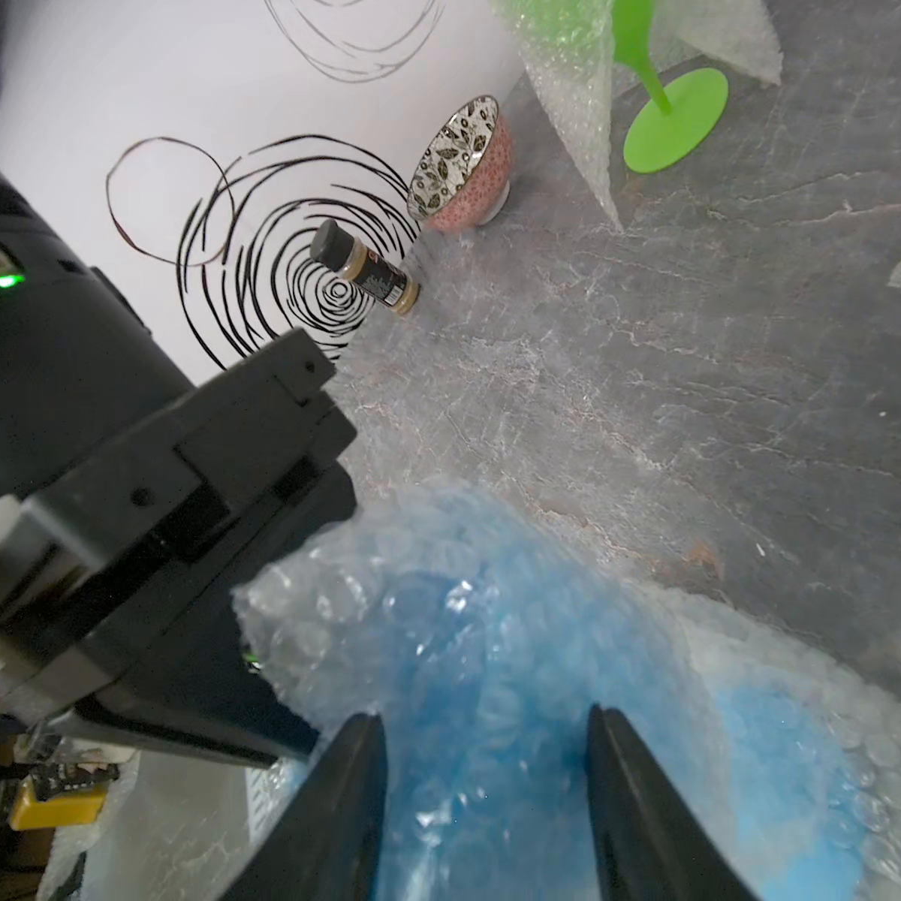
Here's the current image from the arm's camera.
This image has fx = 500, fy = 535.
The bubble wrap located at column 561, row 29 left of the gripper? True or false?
false
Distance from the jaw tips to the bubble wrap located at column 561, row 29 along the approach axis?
approximately 0.273 m
